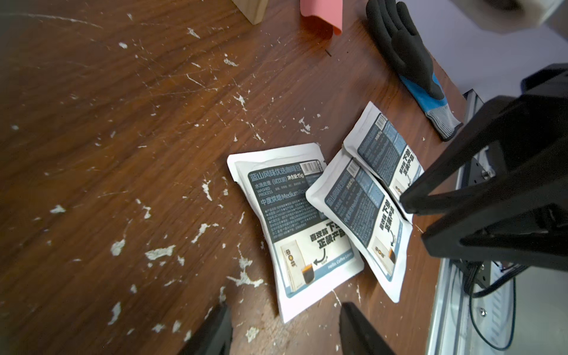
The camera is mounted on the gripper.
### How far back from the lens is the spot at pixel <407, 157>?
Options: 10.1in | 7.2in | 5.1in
10.1in

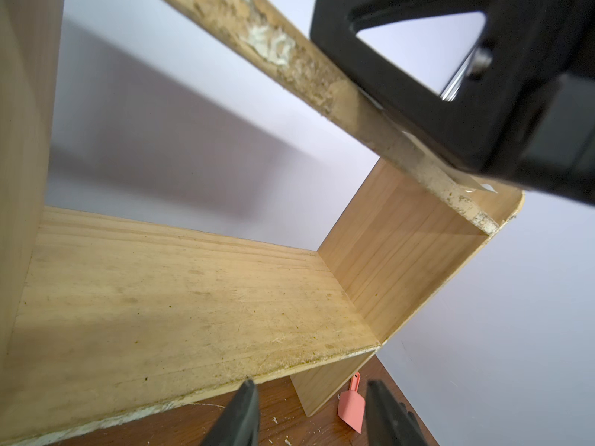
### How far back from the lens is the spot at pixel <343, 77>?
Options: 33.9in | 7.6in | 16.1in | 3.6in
3.6in

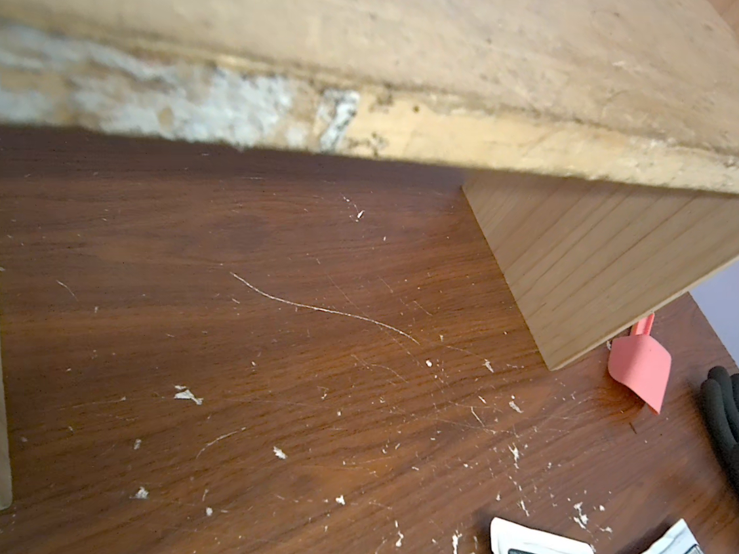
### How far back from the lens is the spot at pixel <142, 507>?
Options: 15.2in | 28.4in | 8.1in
8.1in

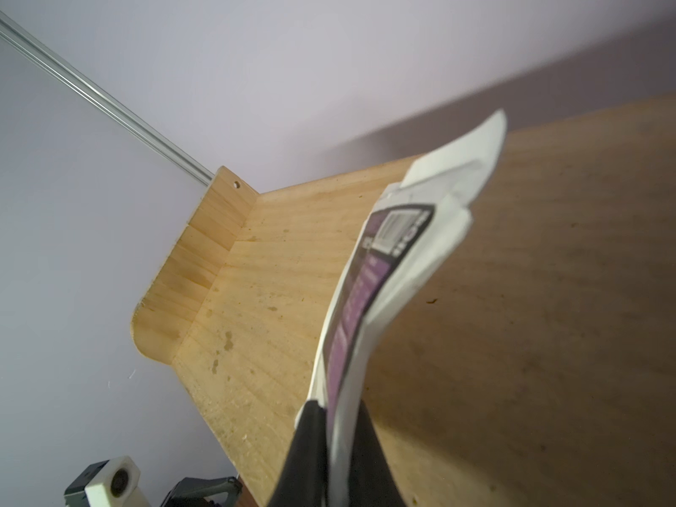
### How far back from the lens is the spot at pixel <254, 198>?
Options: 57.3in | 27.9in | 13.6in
13.6in

